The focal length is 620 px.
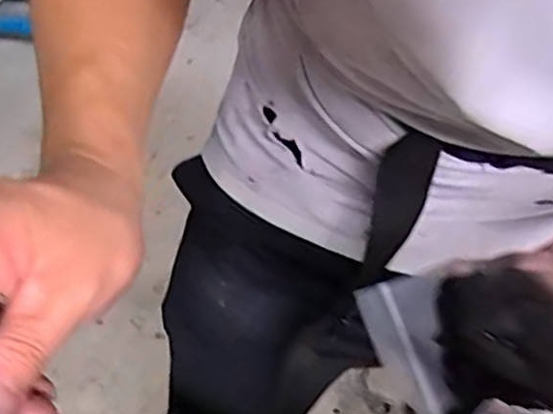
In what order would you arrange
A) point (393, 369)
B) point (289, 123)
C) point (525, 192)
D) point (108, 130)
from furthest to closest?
point (289, 123)
point (525, 192)
point (108, 130)
point (393, 369)

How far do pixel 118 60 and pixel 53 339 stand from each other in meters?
0.157

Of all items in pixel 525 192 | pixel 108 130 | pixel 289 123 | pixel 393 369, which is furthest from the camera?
pixel 289 123

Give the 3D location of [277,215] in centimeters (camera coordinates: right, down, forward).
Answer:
(-0.1, 0.7, 47.7)

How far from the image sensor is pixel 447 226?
16.85 inches

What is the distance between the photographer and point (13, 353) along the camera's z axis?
0.711 ft

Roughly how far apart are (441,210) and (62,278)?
260 millimetres

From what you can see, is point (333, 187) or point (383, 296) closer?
point (383, 296)

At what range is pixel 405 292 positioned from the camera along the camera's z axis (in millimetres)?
255

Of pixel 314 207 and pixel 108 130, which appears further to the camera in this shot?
pixel 314 207

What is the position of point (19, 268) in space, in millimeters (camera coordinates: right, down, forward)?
(-101, 23, 231)

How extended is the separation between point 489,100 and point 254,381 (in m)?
0.317

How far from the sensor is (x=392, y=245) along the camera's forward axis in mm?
414

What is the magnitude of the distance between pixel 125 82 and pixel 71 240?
113mm

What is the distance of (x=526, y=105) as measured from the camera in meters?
0.306

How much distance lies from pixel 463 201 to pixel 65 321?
10.58 inches

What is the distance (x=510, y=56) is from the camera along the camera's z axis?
28.4cm

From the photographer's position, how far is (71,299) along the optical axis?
0.232 metres

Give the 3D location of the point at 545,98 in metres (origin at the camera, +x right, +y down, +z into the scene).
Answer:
(0.112, -0.044, 0.301)

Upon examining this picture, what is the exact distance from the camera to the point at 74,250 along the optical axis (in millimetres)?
237

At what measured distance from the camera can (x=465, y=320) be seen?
241 millimetres

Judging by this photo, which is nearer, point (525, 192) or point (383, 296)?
point (383, 296)

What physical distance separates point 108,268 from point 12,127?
196.2cm
